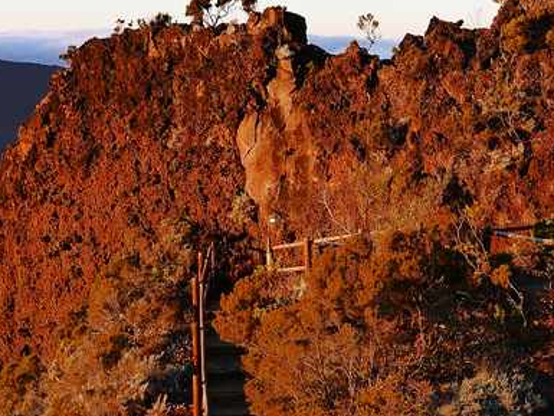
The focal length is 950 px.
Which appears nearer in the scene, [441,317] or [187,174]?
[441,317]

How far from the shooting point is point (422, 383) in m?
11.8

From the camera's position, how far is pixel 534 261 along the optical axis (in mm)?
15028

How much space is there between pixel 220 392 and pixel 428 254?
4303mm

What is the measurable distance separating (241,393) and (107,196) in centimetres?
979

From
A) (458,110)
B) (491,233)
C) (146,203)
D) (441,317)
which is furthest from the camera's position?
(146,203)

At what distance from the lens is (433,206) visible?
58.6 ft

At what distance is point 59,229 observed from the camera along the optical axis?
24083mm

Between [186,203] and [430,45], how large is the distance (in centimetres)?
674

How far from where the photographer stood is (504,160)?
18.0 m

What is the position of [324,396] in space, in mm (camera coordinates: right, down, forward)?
(626, 2464, 12383)

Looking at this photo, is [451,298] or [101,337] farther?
[101,337]

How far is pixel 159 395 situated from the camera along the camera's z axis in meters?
16.4

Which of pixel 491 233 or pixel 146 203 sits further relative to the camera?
pixel 146 203

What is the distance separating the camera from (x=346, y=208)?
778 inches

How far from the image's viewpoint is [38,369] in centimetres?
2297

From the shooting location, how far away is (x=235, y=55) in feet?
75.4

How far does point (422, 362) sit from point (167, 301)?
9.04 m

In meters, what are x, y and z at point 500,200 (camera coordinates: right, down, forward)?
(4.25, -0.14, 17.76)

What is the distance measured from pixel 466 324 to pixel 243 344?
4065mm

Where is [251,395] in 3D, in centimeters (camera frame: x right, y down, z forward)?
(-36, 270, 1376)

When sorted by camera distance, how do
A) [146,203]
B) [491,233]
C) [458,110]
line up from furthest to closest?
[146,203] → [458,110] → [491,233]

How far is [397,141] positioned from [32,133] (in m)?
10.3
